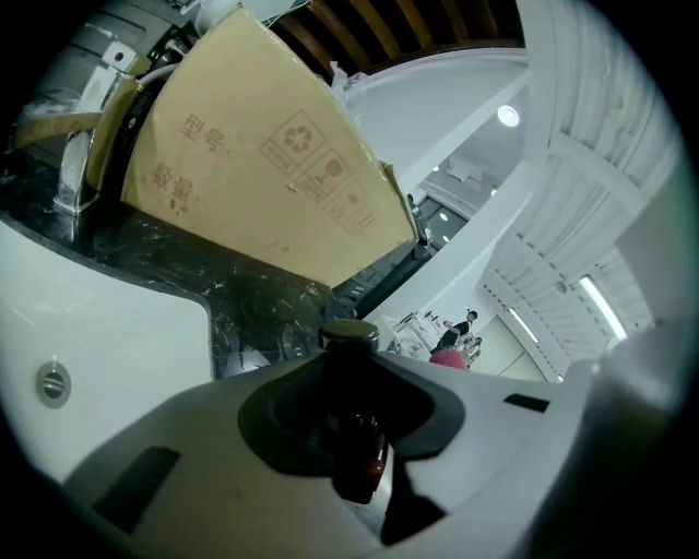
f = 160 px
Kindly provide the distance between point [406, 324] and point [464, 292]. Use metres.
Approximately 3.625 metres.
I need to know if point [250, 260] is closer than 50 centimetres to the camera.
Yes.
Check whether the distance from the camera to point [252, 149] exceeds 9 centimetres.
Yes.
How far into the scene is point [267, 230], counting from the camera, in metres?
Approximately 0.243 metres.
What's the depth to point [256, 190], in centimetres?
Approximately 18.9 centimetres.
